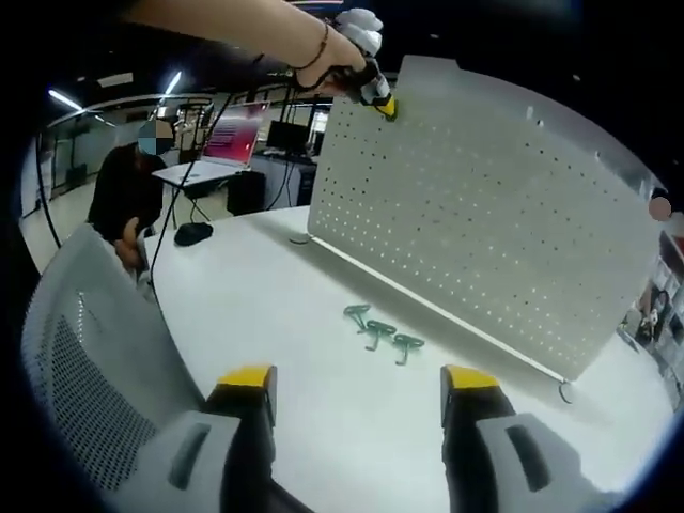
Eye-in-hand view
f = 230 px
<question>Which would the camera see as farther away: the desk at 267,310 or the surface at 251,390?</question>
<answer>desk at 267,310</answer>
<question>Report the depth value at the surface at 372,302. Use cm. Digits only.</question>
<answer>38.7</answer>
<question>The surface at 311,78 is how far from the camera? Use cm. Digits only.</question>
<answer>18.8</answer>
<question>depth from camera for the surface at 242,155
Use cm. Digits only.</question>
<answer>62.4</answer>
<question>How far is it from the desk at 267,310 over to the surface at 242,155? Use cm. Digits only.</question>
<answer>58.8</answer>
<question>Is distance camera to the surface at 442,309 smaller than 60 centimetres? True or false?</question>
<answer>True.</answer>
